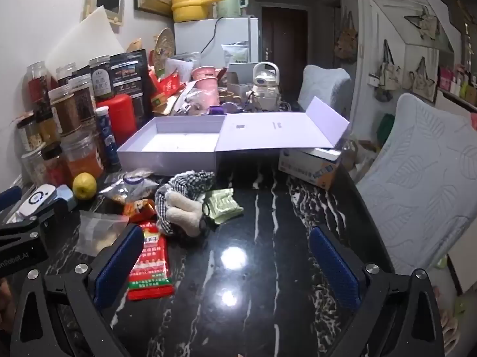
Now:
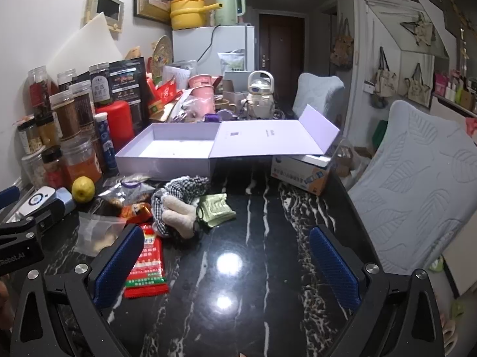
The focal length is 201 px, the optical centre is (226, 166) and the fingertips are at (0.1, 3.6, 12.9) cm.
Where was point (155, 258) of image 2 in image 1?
[160, 257]
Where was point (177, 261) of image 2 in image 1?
[183, 261]
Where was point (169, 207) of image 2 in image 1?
[174, 204]
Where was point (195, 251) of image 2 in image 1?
[201, 250]
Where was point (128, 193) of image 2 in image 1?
[131, 190]
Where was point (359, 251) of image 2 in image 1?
[366, 248]
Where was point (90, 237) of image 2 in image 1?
[91, 236]
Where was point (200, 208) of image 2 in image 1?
[206, 204]
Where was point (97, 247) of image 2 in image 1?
[99, 246]
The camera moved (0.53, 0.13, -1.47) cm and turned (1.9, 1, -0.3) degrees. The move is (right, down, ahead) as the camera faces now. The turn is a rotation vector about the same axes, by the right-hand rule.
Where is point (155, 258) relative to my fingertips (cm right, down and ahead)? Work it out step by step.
Match in image 1: (160, 257)
Lens distortion: too large to triangulate
Depth by eye ≈ 24.2 cm
Right of the camera ≈ -9.7 cm
Down from the camera ≈ 12.6 cm
Offset = (right, down, depth) − fingertips = (-9.7, 12.6, 24.2) − (0.1, 3.6, 12.9) = (-9.8, 9.0, 11.3) cm
Would the fingertips close on that exact spot? no
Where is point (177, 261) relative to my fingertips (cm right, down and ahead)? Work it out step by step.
Match in image 1: (183, 261)
Lens distortion: too large to triangulate
Depth by eye ≈ 25.1 cm
Right of the camera ≈ -6.9 cm
Down from the camera ≈ 13.3 cm
Offset = (right, down, depth) − fingertips = (-6.9, 13.3, 25.1) − (0.1, 3.6, 12.9) = (-7.0, 9.7, 12.2) cm
Would the fingertips close on that exact spot? no
